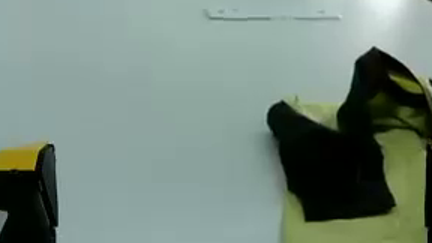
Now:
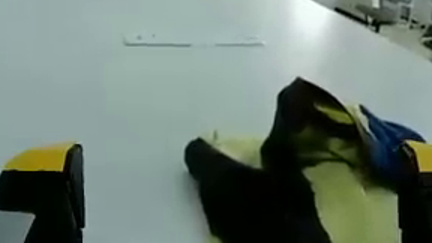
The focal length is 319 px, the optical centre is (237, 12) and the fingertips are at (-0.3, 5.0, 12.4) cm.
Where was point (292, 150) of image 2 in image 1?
[367, 115]
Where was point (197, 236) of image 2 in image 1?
[275, 191]
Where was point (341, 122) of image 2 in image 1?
[411, 91]
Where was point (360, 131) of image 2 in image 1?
[429, 101]
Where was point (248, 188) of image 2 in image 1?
[325, 148]
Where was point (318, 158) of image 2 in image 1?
[389, 124]
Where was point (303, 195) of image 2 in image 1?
[374, 158]
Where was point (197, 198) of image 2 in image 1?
[276, 156]
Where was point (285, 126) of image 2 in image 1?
[361, 93]
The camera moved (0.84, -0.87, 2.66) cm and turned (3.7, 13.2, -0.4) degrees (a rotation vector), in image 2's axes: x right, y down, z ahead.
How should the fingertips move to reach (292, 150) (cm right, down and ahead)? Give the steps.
Match in image 1: (367, 115)
Lens distortion: too large to triangulate
Depth ~ 30.2 cm
Right of the camera ~ 5.7 cm
Down from the camera ~ 14.2 cm
Offset = (right, down, depth) - fingertips = (5.7, 14.2, 30.2) - (-0.3, 5.0, 12.4) = (6.0, 9.2, 17.8) cm
Between the fingers? no
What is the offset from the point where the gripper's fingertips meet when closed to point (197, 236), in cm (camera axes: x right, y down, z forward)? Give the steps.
Match in image 1: (275, 191)
Lens distortion: too large to triangulate
Depth ~ 21.4 cm
Right of the camera ~ -3.3 cm
Down from the camera ~ 18.5 cm
Offset = (right, down, depth) - fingertips = (-3.3, 18.5, 21.4) - (-0.3, 5.0, 12.4) = (-3.0, 13.5, 9.0) cm
Between the fingers? no
